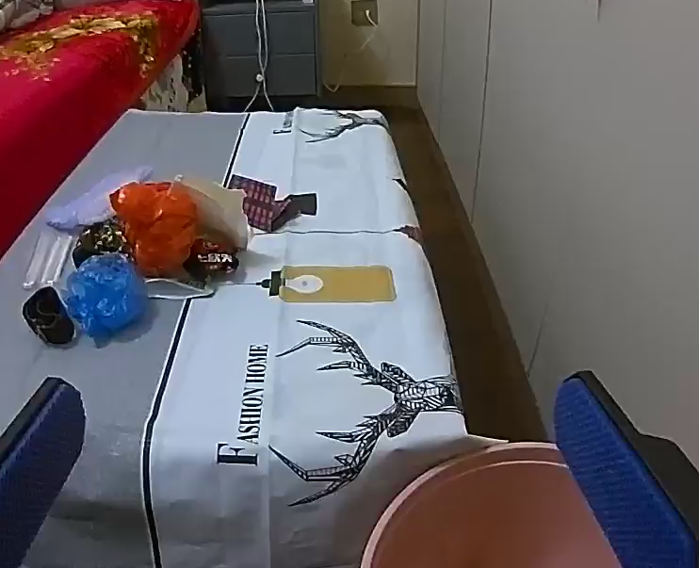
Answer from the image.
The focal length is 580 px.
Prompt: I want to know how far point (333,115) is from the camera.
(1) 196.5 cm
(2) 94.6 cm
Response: 2

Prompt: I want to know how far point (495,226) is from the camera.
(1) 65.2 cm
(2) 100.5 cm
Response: 2

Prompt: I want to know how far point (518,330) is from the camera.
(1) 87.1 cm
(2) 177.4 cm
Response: 1

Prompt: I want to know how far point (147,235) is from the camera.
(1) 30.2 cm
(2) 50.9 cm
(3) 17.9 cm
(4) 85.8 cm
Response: 2

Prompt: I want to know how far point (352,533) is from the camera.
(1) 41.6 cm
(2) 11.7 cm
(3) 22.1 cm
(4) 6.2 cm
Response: 1

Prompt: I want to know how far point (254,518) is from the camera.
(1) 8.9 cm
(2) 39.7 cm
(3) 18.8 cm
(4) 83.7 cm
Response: 2

